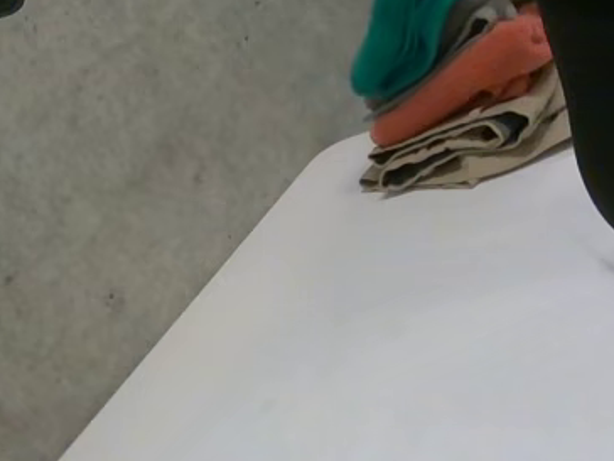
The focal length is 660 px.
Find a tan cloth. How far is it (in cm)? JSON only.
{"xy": [495, 141], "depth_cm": 61.0}
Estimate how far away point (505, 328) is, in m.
0.43
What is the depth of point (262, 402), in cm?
52.4
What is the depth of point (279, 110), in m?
1.02
